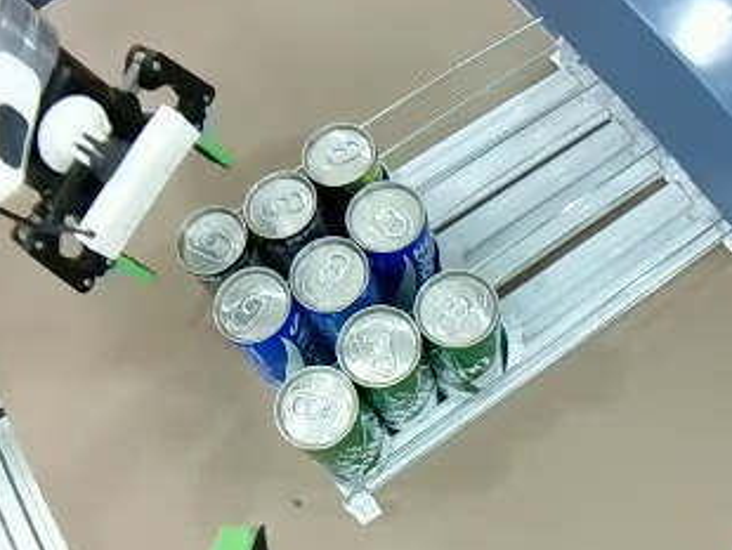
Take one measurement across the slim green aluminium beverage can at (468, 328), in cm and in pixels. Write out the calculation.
Actual span ≈ 4.3 cm
Edges: (431, 341), (498, 318)
Span in pixels = √((498 - 431)² + (341 - 318)²) = 71 px
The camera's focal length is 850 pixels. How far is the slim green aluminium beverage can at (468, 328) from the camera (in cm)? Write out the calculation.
Depth = focal length · actual span / span in pixels = 850 · 4.3 / 71 = 51.5 cm
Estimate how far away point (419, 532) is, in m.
0.609
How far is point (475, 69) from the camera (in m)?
0.746
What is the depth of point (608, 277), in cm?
66.3
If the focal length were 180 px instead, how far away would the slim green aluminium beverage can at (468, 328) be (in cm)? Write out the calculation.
Depth = focal length · actual span / span in pixels = 180 · 4.3 / 71 = 10.9 cm
